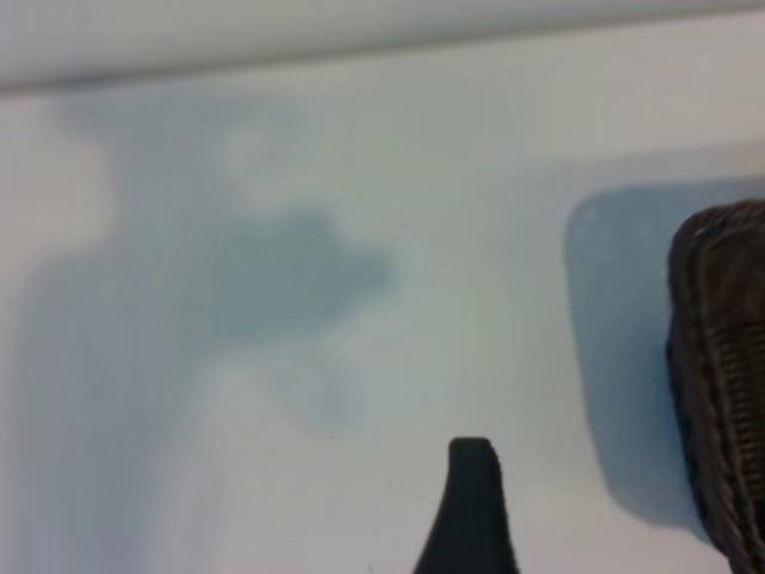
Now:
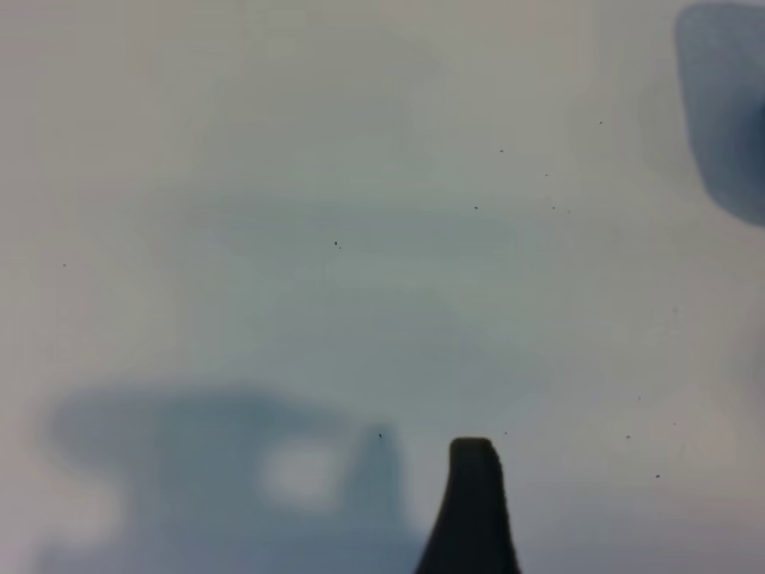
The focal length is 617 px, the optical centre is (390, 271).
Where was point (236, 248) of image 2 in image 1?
out of view
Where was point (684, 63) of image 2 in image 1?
[584, 308]
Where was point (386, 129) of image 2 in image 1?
[260, 505]
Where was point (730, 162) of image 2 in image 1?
[634, 446]
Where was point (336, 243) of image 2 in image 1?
out of view
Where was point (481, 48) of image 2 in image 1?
[354, 348]
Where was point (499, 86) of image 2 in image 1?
[378, 401]
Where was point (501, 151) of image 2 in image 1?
[387, 497]
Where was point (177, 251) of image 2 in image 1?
out of view
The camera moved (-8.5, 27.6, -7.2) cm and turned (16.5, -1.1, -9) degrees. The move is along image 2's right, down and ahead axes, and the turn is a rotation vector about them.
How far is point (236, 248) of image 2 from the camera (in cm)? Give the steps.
In image 1: out of view, so can't triangulate
Estimated depth ≈ 30.2 cm
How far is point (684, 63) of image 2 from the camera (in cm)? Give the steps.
In image 1: (584, 308)
Lens distortion: small
Corrected for the turn = (584, 308) rotated by (-16.5, 1.1, 9) degrees = (588, 529)
Shift in y = 529 − 63 = 466 px
Pixels from centre = 529 − 271 = 258 px
Depth = (focal length × move down − pixels from centre × move ahead) ÷ shift = (617 × 27.6 − 258 × (-7.2)) ÷ 466 = (17029.2 − (-1857.6)) ÷ 466 = 18886.8 ÷ 466 = 40.5 cm
